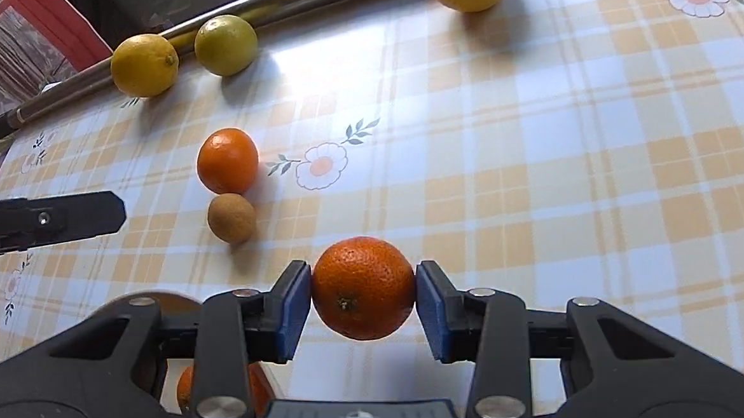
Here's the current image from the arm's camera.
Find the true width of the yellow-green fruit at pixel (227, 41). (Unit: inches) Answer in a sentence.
I'd say 1.8 in.

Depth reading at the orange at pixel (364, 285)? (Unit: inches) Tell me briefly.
5.0 in, roughly.

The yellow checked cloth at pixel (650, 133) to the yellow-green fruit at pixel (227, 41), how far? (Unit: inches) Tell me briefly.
10.8 in

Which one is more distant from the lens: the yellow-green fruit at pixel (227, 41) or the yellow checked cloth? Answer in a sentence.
The yellow-green fruit is further away.

